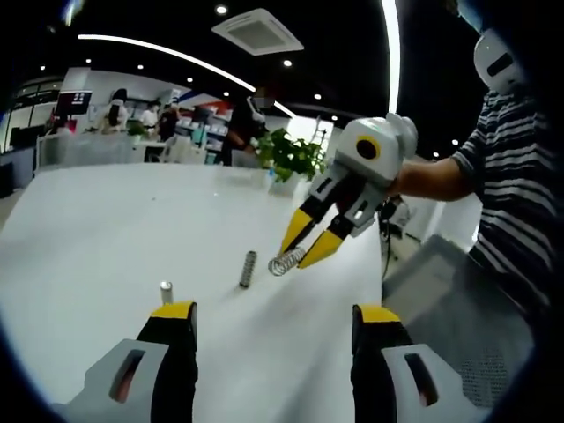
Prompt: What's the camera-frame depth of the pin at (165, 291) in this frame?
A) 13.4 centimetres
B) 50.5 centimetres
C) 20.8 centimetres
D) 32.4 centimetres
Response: A)

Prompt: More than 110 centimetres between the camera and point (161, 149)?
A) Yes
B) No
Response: A)

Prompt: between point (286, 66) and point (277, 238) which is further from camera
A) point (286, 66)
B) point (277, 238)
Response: A)

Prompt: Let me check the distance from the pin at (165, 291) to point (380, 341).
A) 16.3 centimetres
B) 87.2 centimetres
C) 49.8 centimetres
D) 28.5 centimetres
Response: A)

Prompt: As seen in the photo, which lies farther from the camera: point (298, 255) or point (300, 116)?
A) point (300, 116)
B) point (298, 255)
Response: A)

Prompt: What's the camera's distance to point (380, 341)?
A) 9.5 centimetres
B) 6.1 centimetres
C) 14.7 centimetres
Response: B)

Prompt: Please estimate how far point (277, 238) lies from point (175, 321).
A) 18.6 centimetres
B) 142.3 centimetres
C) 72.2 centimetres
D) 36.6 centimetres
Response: D)

